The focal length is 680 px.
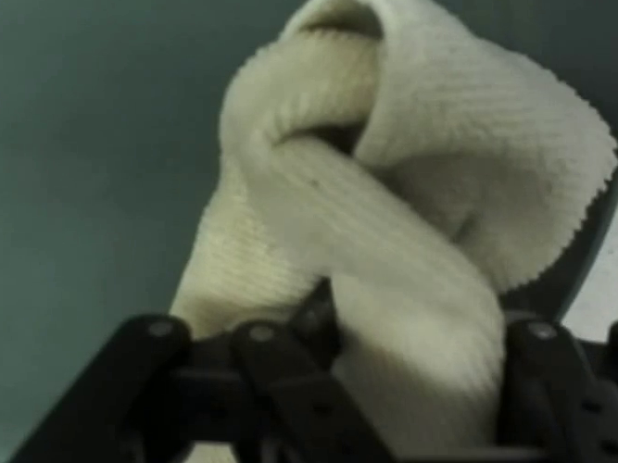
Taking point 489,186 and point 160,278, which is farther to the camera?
point 160,278

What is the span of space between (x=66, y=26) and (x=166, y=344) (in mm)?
80

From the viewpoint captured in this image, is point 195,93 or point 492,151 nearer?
point 492,151

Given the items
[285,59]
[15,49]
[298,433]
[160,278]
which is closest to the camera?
[298,433]

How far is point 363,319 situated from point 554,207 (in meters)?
0.044

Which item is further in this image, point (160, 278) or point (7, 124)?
point (160, 278)

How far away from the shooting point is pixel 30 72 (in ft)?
0.504

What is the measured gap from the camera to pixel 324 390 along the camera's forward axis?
0.101 m

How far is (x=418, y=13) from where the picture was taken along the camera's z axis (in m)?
0.121

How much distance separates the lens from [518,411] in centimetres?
11.8

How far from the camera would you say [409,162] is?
0.133 metres

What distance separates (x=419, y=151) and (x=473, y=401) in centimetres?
4.6

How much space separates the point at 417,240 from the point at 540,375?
0.030 metres

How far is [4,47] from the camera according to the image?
0.149 m

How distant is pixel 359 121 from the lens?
12.9 cm

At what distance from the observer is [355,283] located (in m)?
0.133

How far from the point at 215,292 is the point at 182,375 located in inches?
1.18

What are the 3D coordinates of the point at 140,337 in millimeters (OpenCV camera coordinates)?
(-31, 19, 123)

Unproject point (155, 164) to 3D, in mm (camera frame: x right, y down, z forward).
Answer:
(-40, -17, 173)

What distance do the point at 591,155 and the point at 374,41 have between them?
47 millimetres

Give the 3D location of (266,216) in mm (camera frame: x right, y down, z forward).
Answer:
(-8, -3, 133)

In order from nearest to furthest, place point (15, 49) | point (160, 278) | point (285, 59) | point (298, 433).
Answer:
point (298, 433) → point (285, 59) → point (15, 49) → point (160, 278)

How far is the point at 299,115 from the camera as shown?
0.410 feet
